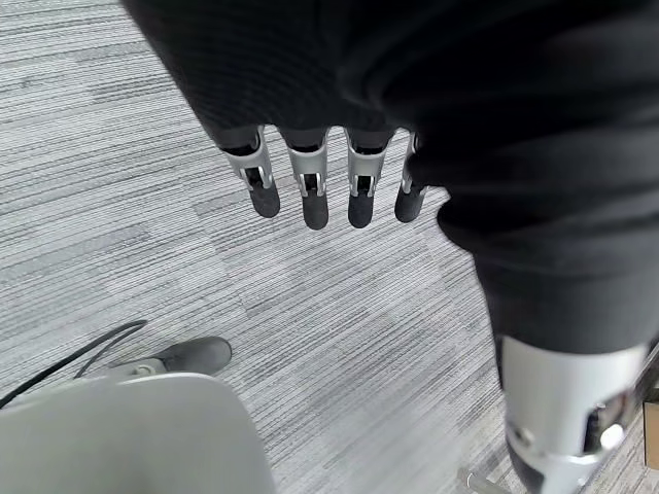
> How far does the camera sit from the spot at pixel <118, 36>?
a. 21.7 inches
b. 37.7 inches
a.
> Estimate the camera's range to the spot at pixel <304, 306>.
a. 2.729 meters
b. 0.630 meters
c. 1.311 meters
b.
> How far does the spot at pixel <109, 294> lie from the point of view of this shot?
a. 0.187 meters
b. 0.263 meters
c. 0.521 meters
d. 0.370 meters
c.
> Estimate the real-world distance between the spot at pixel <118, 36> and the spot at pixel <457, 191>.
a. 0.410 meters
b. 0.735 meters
b.
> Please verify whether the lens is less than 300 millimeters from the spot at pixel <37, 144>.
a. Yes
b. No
b.
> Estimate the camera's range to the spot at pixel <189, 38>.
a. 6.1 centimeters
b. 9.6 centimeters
a.
